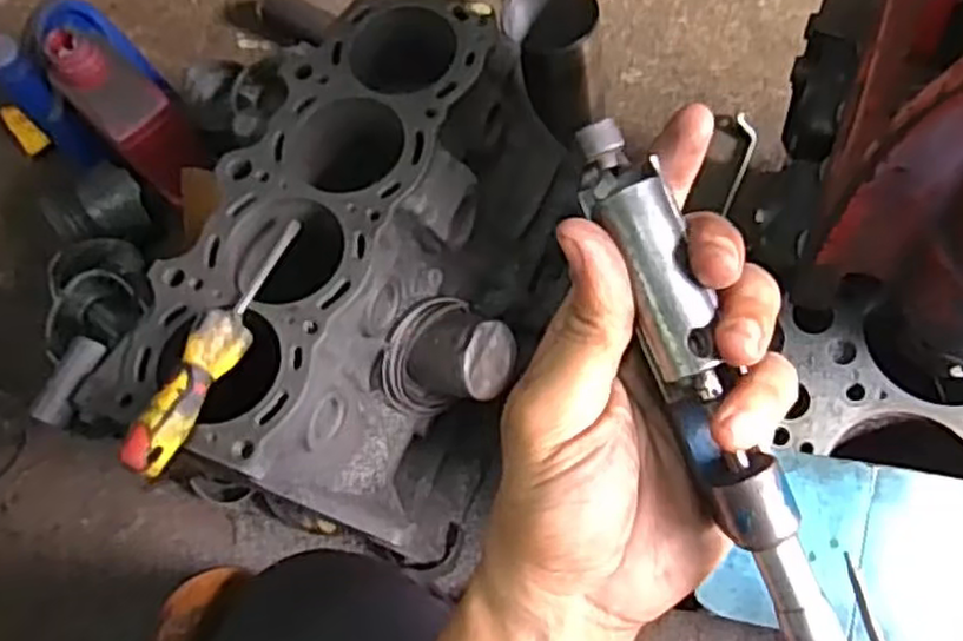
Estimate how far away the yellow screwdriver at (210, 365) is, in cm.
59.0
